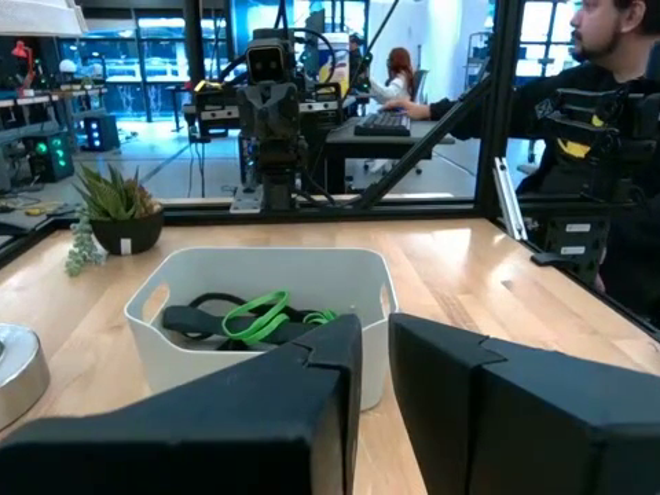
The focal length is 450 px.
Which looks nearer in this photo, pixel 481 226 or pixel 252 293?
pixel 252 293

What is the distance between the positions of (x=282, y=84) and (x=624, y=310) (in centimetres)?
46.9

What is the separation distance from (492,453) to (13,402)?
1.229ft

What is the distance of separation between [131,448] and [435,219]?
2.491 feet

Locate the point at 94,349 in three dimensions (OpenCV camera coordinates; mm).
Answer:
(-217, 94, 406)

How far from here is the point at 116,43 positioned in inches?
158.59

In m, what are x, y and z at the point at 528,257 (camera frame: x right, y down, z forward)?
(0.273, 0.014, 0.612)

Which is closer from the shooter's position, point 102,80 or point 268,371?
point 268,371

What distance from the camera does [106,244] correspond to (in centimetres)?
60.1

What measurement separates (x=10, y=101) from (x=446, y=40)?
3732 mm

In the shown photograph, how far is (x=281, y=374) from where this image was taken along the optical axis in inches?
2.42

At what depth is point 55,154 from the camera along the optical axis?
3.96 metres

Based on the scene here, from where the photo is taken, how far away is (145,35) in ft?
13.16

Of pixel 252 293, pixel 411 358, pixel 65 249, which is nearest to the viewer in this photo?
pixel 411 358

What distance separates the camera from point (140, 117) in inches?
167.48

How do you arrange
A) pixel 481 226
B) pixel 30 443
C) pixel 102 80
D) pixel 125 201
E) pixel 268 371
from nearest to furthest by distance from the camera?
pixel 30 443 < pixel 268 371 < pixel 125 201 < pixel 481 226 < pixel 102 80

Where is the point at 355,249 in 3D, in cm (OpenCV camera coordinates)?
(2.4, 0.2, 41.8)

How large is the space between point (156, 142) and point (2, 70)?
1294mm

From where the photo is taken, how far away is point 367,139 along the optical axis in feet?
3.96

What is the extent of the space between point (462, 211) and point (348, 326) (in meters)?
0.73

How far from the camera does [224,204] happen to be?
79.4 centimetres

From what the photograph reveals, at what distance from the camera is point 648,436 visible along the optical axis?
0.04 m

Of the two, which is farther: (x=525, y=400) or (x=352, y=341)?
(x=352, y=341)
